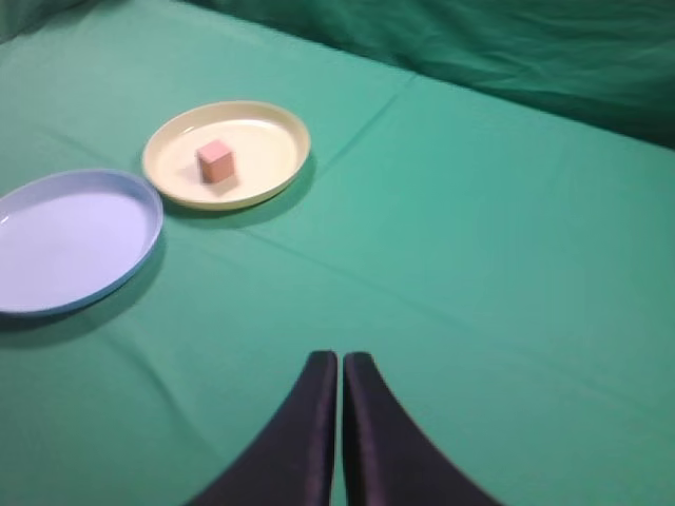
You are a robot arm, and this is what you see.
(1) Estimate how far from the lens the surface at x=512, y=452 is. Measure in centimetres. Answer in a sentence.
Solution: The z-distance from the camera to the surface at x=512, y=452 is 37.7 cm.
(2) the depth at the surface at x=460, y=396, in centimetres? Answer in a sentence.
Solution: Along the camera's viewing axis, the surface at x=460, y=396 is 40.7 cm out.
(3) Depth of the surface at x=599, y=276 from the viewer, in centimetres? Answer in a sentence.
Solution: From the viewpoint of this photo, the surface at x=599, y=276 is 48.7 cm away.
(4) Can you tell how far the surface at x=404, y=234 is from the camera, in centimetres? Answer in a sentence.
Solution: The surface at x=404, y=234 lies at roughly 53.1 cm from the camera.
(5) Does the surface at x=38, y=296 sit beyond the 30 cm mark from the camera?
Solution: yes
